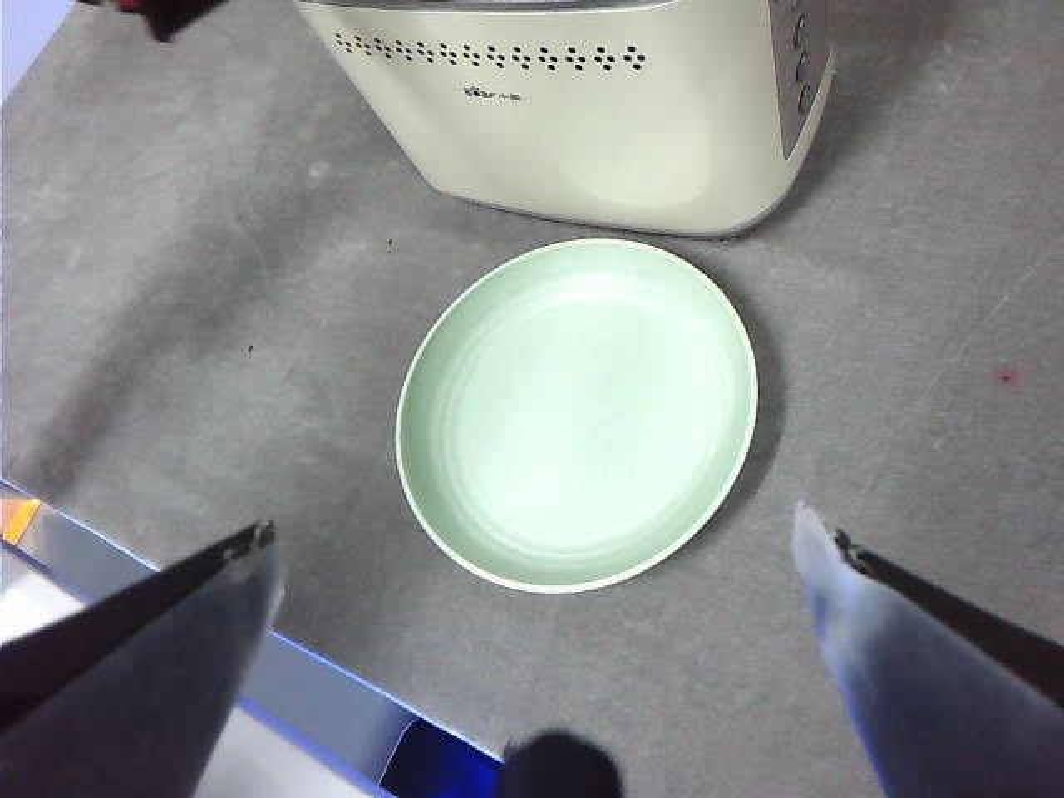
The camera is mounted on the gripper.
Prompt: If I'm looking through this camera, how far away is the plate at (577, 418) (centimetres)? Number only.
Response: 41

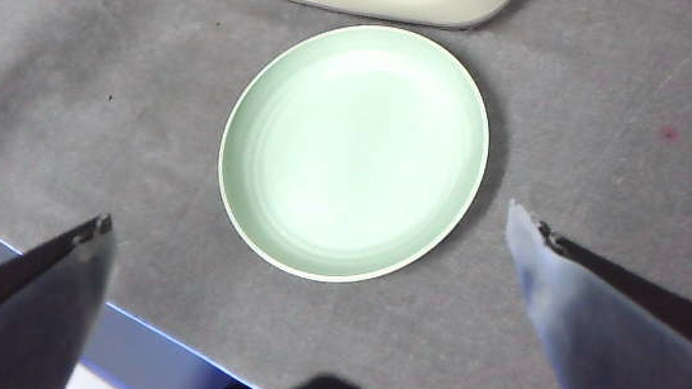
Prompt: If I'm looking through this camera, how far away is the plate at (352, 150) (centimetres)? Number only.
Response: 42

